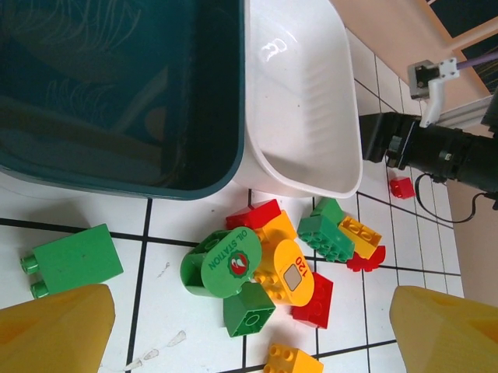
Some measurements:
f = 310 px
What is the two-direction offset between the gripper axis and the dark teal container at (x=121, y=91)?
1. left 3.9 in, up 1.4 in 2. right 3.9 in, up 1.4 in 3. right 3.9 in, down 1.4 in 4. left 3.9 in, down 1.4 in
1.
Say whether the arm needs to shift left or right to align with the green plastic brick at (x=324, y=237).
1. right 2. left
1.
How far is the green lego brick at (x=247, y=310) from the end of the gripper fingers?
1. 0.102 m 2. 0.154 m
2.
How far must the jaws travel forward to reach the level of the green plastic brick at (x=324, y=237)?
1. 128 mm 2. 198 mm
2.
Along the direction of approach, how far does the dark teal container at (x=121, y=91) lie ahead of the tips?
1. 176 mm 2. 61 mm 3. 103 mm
1.
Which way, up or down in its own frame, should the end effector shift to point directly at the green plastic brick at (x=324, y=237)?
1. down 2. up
1.
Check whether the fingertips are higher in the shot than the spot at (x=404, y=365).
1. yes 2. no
1.
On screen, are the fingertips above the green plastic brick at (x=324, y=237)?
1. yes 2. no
2.
